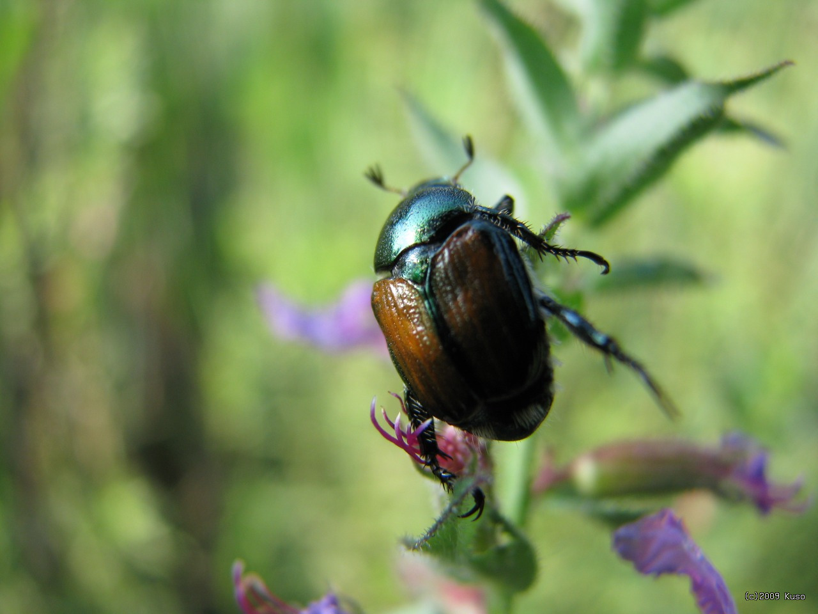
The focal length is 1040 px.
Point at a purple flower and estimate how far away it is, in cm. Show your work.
Location: (677, 472)
Edge pixels: (544, 467), (799, 482)
Size in pixels = sqrt((799 - 544)**2 + (482 - 467)**2) = 255 px
Actual size ~ 1.1 cm
Depth = focal length * actual size / size in pixels = 1040 * 1.1 / 255 = 4.5 cm
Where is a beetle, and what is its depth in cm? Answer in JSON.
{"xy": [473, 316], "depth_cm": 3.5}
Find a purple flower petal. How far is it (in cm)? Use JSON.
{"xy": [324, 320], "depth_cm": 5.3}
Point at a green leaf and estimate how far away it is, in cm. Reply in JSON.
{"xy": [647, 144], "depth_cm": 3.8}
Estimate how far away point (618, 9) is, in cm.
3.9
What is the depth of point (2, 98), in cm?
7.2
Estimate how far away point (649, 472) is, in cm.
4.2
